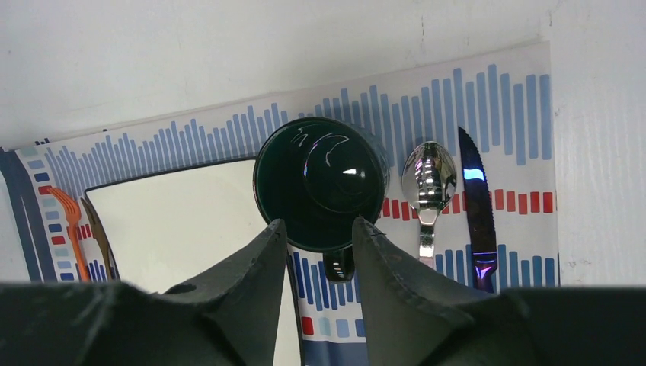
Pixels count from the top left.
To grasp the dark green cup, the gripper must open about 88 mm.
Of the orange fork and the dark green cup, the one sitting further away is the orange fork.
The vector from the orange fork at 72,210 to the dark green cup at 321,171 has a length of 321 mm.
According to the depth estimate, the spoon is 248 mm from the camera.
